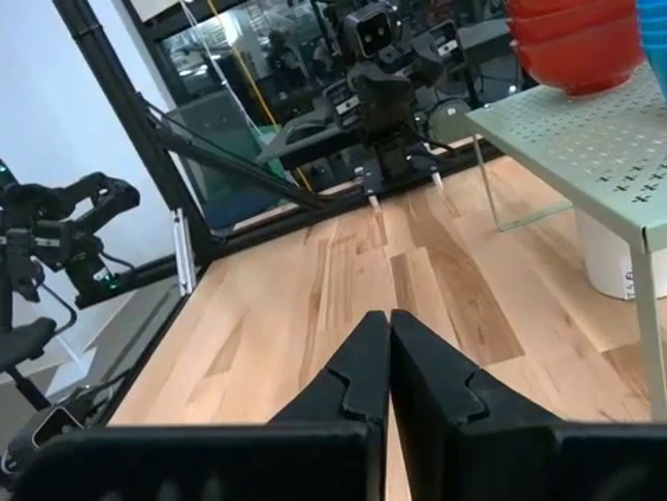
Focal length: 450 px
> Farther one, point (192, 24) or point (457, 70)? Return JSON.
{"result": "point (192, 24)"}
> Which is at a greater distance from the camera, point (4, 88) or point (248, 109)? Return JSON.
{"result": "point (248, 109)"}
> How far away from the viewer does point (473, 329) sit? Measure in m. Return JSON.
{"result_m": 0.37}
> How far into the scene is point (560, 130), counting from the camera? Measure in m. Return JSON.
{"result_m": 0.30}
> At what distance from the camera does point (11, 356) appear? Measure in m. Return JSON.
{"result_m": 1.84}
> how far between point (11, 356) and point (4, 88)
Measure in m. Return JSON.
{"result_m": 1.41}
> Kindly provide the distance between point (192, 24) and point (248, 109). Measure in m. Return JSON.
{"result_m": 0.71}
